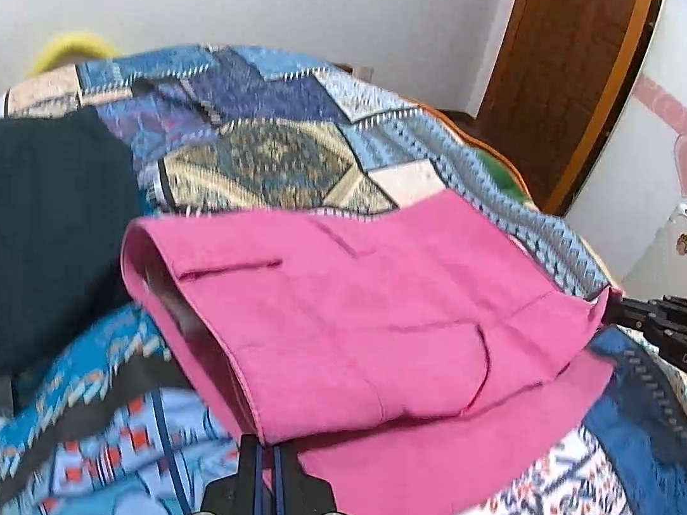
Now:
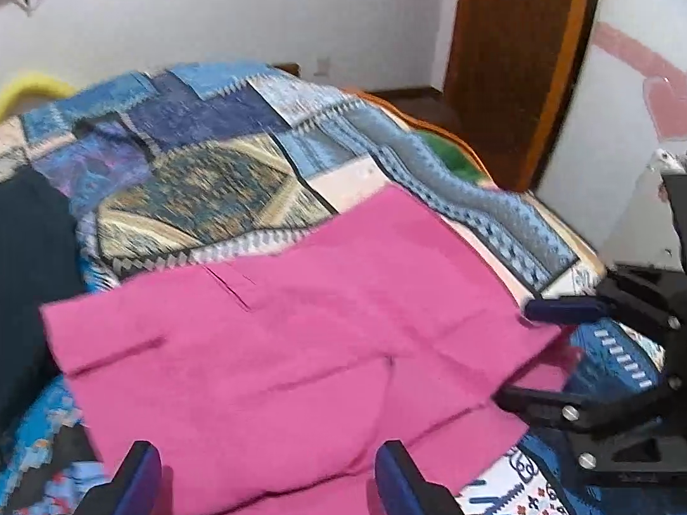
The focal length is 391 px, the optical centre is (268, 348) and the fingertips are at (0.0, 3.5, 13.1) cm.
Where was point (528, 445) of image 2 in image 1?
[589, 423]
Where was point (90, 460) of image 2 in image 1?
[180, 387]
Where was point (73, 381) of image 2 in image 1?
[183, 283]
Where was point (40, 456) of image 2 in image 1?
[94, 389]
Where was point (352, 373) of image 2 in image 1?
[450, 330]
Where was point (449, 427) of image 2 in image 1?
[529, 394]
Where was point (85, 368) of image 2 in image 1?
[196, 272]
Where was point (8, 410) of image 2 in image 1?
[44, 344]
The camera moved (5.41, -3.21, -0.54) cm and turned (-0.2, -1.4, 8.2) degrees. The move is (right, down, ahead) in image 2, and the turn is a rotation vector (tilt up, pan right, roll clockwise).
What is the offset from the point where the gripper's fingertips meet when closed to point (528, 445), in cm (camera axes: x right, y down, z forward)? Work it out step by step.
Match in image 1: (589, 423)
Lens distortion: too large to triangulate
Depth ~ 16.1 cm
Right of the camera ~ 13.2 cm
Down from the camera ~ 4.9 cm
From the fingertips = (right, down, depth) - fingertips = (13.2, 4.9, 16.1) - (0.0, 3.5, 13.1) = (13.2, 1.4, 3.0) cm
Between the fingers? no
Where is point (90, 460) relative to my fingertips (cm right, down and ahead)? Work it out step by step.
Match in image 1: (180, 387)
Lens distortion: too large to triangulate
Depth ~ 16.8 cm
Right of the camera ~ -8.5 cm
Down from the camera ~ 5.3 cm
From the fingertips = (right, down, depth) - fingertips = (-8.5, 5.3, 16.8) - (0.0, 3.5, 13.1) = (-8.5, 1.8, 3.7) cm
Between the fingers? no
